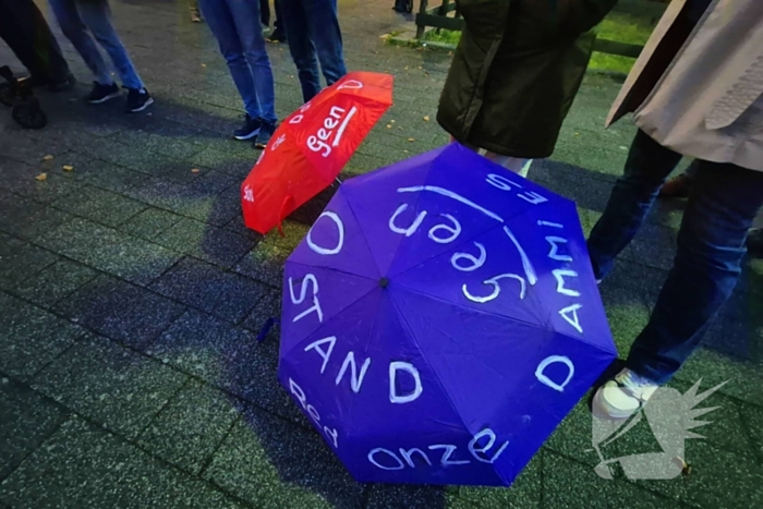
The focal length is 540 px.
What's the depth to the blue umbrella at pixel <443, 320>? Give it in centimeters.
Around 114.5 cm.
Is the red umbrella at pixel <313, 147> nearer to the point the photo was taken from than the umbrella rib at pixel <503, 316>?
no
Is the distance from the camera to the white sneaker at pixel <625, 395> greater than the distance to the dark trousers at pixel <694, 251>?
yes
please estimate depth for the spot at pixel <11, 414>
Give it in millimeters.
1740 mm from the camera.
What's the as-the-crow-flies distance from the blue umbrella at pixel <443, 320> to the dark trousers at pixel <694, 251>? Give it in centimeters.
roughly 86.3 cm
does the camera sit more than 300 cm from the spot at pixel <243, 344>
no
